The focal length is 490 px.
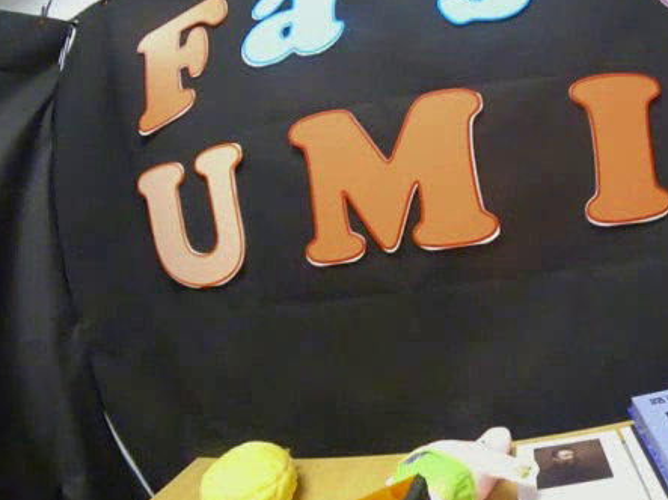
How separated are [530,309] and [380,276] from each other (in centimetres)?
27.2

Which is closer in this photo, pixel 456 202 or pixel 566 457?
pixel 566 457

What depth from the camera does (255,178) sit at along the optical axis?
3.126 ft

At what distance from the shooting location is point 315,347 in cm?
92.9

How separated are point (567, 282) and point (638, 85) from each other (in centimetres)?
43.6

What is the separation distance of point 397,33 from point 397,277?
51.9 centimetres

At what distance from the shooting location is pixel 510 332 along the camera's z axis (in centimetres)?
80.9

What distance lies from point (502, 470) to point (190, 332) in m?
0.725

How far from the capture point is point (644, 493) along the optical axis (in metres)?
0.422

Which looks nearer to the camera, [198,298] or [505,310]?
[505,310]

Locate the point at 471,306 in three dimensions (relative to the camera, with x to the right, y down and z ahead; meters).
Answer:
(0.236, 0.113, 0.829)

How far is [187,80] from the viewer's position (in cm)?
101.7

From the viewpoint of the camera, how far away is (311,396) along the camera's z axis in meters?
0.942

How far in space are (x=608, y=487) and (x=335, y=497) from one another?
436 mm

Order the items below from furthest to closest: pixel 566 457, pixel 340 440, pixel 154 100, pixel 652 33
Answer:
pixel 154 100
pixel 340 440
pixel 652 33
pixel 566 457

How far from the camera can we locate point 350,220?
89.3 cm

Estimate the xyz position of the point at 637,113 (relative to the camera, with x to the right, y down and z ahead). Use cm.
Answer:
(50.1, -29.0, 71.3)

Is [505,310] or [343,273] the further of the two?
[343,273]

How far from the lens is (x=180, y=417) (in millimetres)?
1062

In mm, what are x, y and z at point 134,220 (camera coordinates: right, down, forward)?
(-469, -78, 1067)

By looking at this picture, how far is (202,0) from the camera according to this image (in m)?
1.016

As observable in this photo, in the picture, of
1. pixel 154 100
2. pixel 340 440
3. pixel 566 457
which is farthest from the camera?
pixel 154 100

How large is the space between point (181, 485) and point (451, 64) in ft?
3.541
